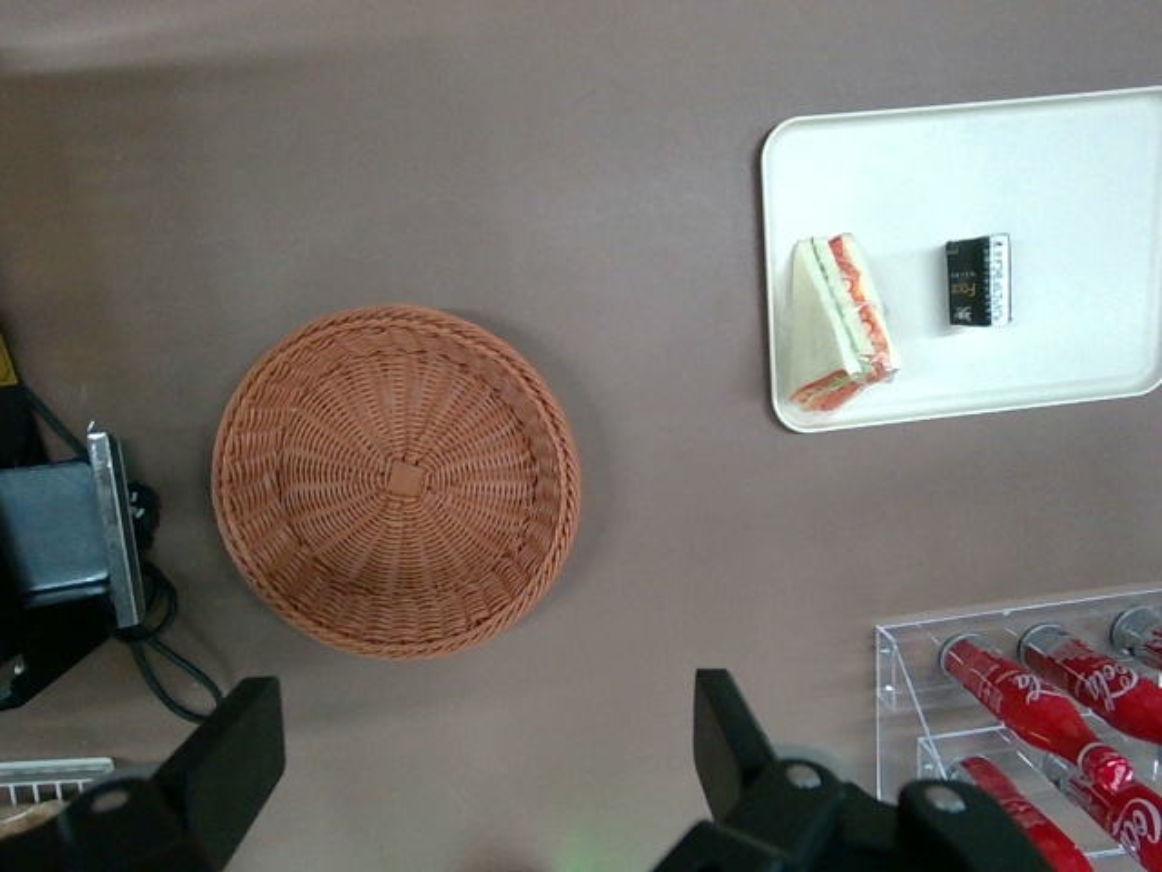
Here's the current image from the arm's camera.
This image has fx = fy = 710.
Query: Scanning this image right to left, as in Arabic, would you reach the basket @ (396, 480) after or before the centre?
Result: After.
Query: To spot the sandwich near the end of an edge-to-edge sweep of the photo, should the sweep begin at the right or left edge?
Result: Left.
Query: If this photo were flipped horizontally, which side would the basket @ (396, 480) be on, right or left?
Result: Right.
